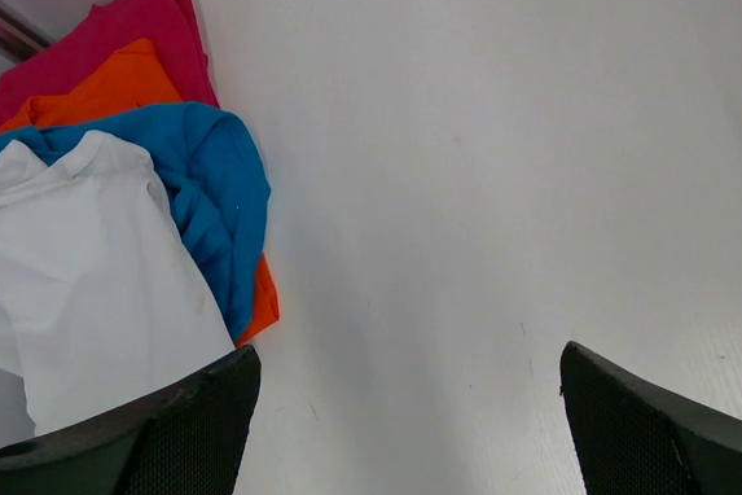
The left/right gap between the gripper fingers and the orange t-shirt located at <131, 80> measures 22.2 centimetres to the left.
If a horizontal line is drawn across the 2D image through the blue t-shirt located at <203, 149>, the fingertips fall below it.
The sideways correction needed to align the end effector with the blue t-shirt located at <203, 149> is 15.7 centimetres to the left.
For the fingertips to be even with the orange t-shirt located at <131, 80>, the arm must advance 30.6 centimetres.
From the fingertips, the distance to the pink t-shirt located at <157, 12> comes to 41.0 centimetres.
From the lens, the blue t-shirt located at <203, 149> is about 38.4 centimetres away.
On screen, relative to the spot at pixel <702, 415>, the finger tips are higher.
